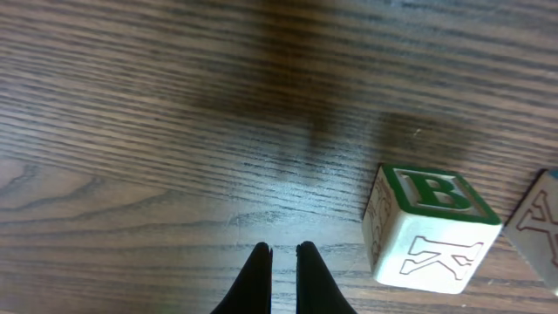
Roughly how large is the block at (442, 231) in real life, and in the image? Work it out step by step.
Physical size ≈ 4.2 cm
Endpoints: (363, 220), (495, 239)
Apparent size = √((495 − 363)² + (239 − 220)²) = 133 px
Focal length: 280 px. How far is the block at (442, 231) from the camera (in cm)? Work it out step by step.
Distance = focal length × physical size / apparent size = 280 × 4.2 / 133 = 8.8 cm
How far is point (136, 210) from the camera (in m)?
0.131
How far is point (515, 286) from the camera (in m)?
0.127
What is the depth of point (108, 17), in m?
0.092
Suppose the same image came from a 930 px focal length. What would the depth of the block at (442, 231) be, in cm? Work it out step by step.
Distance = focal length × physical size / apparent size = 930 × 4.2 / 133 = 29.4 cm
